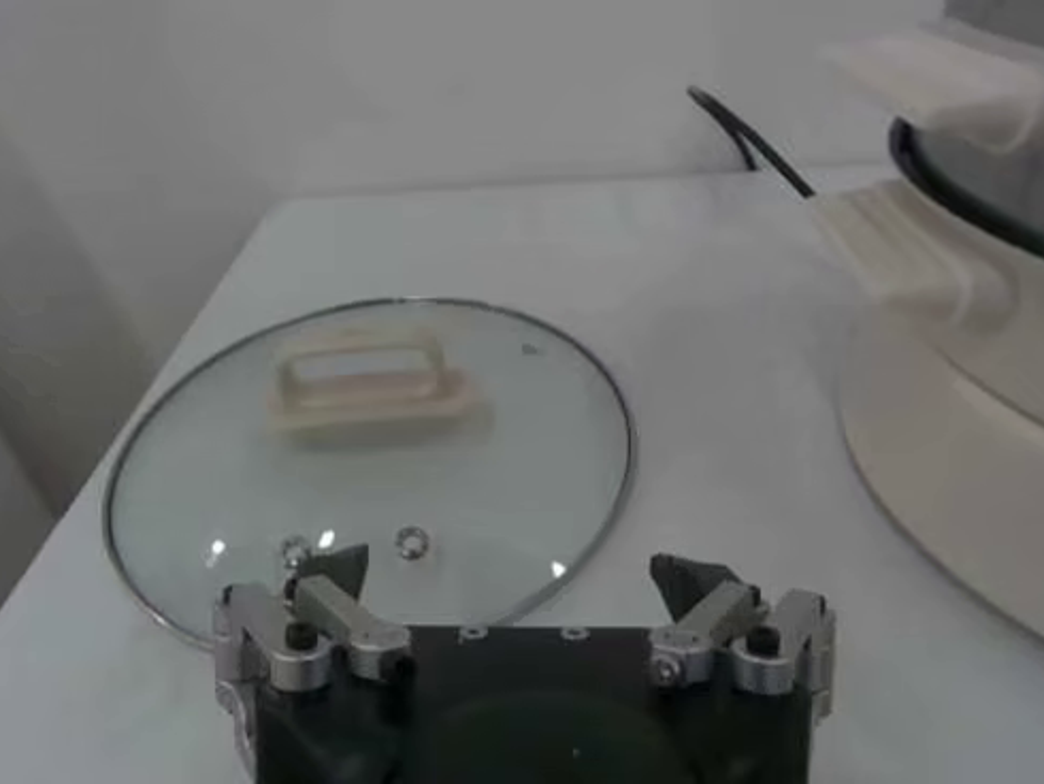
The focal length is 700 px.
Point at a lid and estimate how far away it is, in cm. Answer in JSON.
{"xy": [401, 425], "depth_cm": 38.4}
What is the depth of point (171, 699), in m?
0.276
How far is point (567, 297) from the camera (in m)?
0.492
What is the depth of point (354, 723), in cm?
13.2
